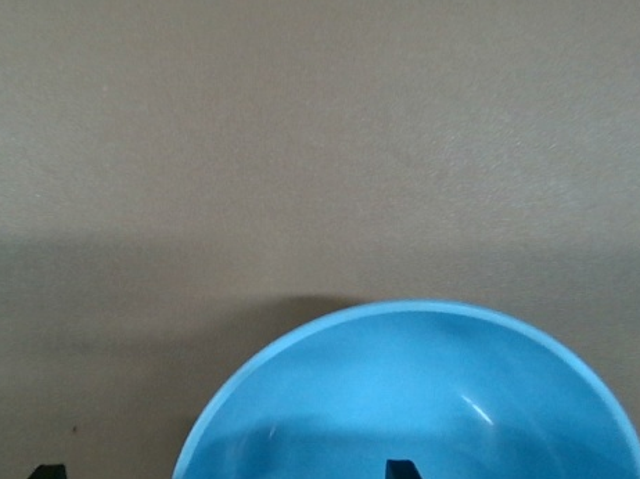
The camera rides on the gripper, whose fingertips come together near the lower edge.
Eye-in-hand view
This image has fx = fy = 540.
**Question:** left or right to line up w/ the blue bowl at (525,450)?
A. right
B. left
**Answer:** A. right

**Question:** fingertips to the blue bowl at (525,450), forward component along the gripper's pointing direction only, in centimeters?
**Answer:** 1.4 cm

